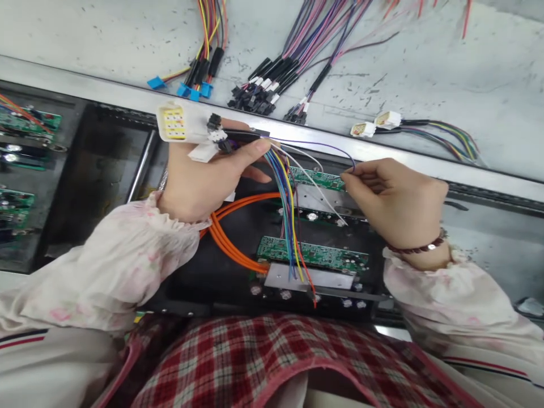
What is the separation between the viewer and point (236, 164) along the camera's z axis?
0.139 meters

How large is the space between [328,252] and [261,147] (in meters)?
0.213

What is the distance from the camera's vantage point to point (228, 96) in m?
0.258

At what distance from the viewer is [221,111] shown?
22.6 centimetres

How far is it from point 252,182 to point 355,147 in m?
0.164

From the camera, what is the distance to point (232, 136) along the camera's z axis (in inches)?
6.16

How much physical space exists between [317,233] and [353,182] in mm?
108

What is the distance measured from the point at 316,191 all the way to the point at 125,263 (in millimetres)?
207

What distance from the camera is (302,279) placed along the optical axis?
0.226 metres

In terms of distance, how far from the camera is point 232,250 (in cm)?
22.6

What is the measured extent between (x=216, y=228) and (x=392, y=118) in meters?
0.323

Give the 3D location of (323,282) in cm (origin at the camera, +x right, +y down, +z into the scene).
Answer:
(6.6, 13.3, 23.4)

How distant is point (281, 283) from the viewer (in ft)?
0.737

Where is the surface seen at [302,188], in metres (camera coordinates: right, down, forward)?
(0.038, -0.025, 0.222)

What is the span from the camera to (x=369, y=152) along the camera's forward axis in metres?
0.263

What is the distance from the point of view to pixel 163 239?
13.4 centimetres

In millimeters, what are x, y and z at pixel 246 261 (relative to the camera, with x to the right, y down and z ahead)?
(-34, 100, 231)

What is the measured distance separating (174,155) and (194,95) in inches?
7.26
